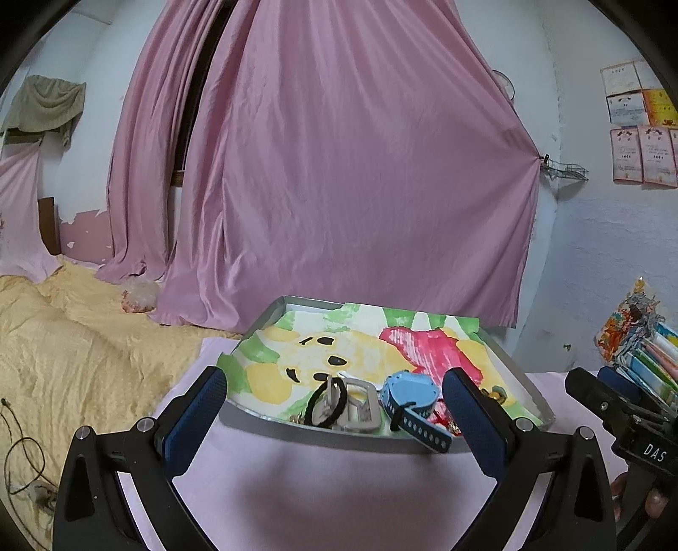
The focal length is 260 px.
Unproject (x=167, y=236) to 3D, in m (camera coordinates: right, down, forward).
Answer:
(-0.861, -0.302, 1.116)

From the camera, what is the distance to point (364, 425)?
185 millimetres

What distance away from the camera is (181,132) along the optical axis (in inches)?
37.14

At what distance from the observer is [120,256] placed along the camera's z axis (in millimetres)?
1184

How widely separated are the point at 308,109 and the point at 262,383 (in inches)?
40.18

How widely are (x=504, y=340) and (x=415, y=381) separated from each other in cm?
136.6

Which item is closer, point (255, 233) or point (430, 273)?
point (255, 233)

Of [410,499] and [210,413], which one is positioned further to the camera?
[410,499]

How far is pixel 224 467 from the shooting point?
0.154 meters

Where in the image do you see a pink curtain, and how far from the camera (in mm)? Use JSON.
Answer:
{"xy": [339, 169], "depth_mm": 914}

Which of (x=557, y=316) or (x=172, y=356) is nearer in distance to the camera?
(x=172, y=356)

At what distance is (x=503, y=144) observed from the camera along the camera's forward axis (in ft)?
2.761

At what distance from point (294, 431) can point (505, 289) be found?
121.5 cm

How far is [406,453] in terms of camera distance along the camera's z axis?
0.192 meters

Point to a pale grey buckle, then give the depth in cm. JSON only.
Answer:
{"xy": [360, 407], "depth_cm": 20.5}

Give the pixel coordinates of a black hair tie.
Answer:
(323, 402)

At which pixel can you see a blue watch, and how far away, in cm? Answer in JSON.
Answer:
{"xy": [409, 394], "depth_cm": 22.3}

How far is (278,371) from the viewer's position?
276 millimetres

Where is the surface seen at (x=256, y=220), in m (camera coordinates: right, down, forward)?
(-0.288, -0.274, 0.899)

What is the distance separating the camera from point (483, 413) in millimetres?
73

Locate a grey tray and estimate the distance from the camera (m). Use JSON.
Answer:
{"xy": [271, 313], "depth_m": 0.367}

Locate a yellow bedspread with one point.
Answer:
(63,339)

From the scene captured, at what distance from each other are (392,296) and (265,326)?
76.8 cm
